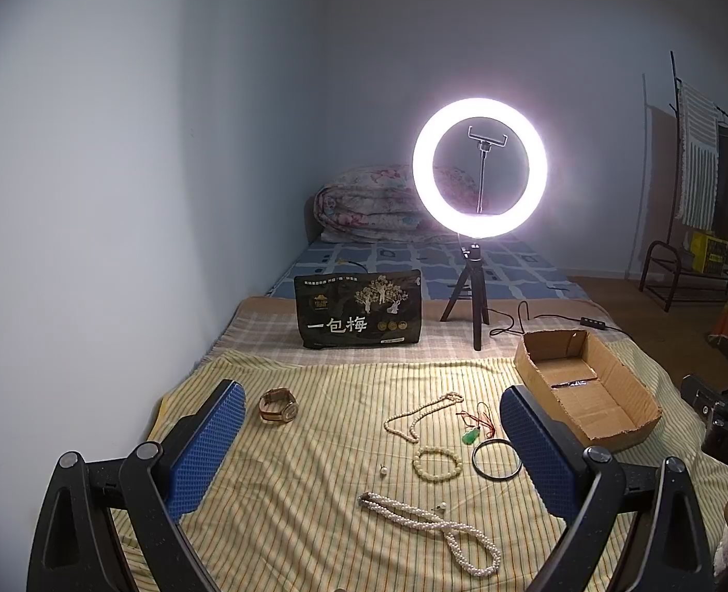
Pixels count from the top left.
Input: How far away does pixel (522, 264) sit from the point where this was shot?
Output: 1.115 meters.
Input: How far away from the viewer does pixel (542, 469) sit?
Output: 0.071 meters.
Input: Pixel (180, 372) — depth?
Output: 0.500 meters.
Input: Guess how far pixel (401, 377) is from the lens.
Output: 0.520 meters.
